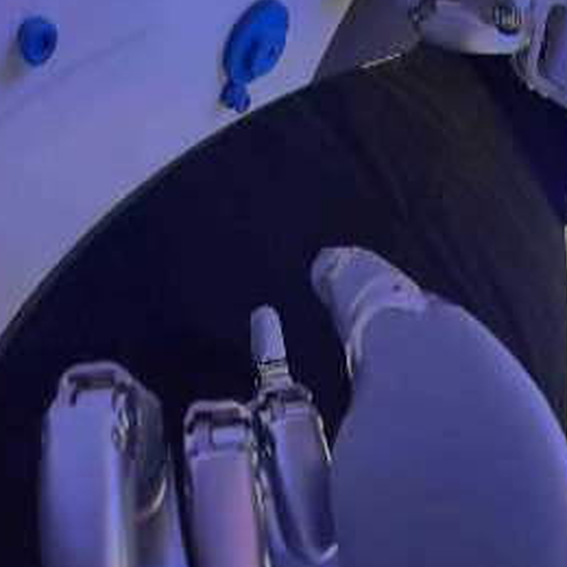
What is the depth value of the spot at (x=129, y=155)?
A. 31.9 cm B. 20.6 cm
B
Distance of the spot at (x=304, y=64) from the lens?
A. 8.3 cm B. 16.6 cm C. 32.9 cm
C
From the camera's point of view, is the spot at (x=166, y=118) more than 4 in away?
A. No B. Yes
B
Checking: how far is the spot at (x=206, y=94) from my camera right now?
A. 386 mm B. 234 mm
B
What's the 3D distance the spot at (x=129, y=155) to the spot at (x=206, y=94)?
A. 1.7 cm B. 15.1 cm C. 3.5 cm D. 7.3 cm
D
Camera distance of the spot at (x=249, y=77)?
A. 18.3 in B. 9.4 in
B
